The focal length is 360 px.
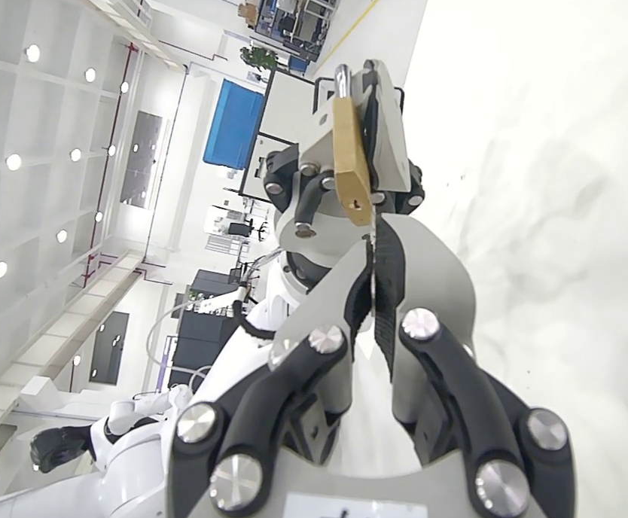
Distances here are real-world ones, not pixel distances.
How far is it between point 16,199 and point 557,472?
5.404m

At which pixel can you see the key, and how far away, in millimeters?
(373, 275), 114 millimeters

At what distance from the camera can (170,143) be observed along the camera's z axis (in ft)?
18.572

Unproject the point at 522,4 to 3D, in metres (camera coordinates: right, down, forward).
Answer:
(0.179, -0.218, 0.275)

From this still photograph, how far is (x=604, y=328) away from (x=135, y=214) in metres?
6.326

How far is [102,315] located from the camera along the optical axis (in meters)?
5.383

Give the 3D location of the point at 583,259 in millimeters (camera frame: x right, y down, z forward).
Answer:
(158, 0, 192)

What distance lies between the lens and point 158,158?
18.645ft

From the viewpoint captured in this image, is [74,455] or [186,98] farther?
[186,98]

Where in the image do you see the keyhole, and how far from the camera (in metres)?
(356,205), 0.139 metres

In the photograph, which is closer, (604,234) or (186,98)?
(604,234)

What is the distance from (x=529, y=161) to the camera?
24.4cm

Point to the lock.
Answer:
[350, 150]

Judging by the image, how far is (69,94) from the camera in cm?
462.7

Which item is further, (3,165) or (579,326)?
(3,165)

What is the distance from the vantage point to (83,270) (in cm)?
567.3

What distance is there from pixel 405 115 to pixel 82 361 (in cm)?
597.4

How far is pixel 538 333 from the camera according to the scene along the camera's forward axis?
217 mm

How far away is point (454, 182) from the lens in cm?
34.0

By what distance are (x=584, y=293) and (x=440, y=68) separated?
327 millimetres
